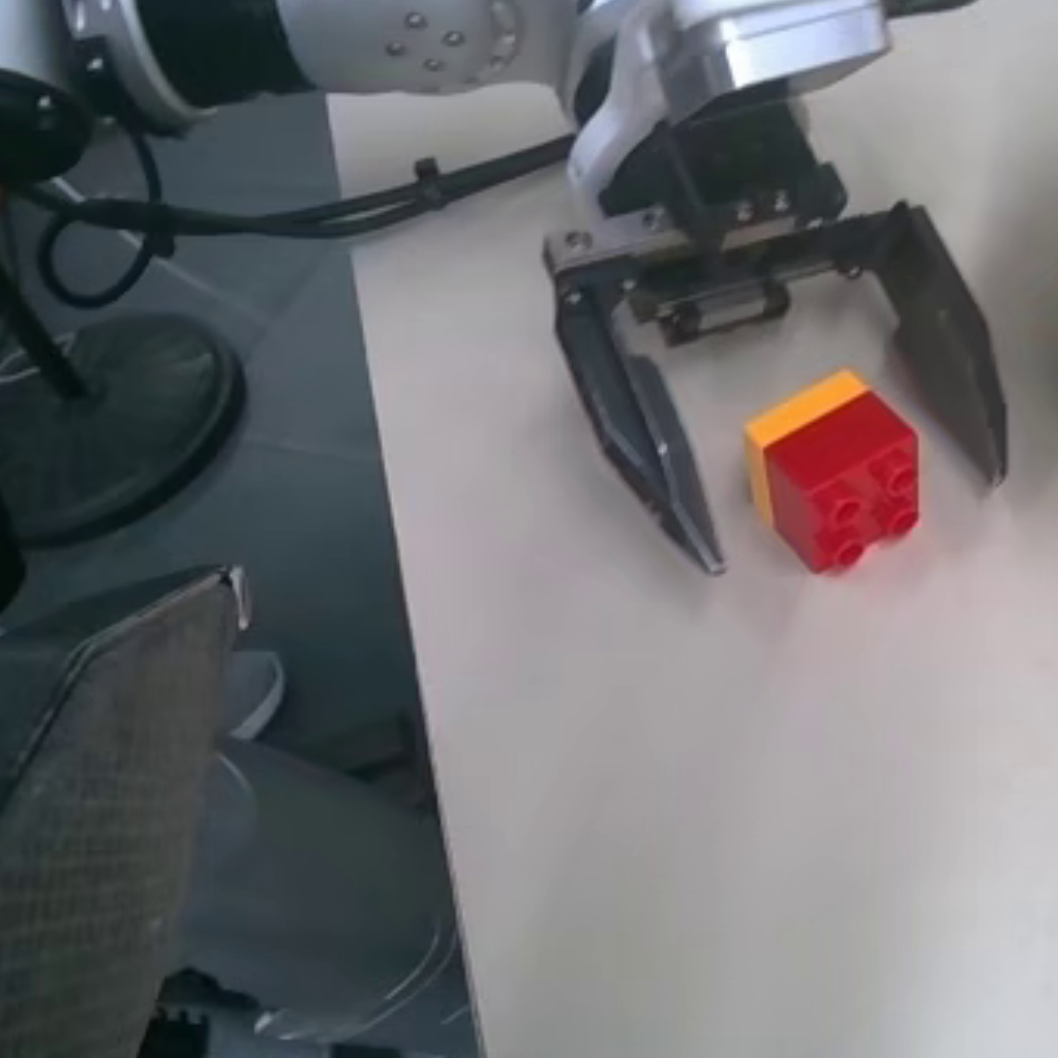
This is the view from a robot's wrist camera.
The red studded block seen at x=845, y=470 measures 3.9 cm across.
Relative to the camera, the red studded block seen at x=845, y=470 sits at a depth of 27.3 cm.
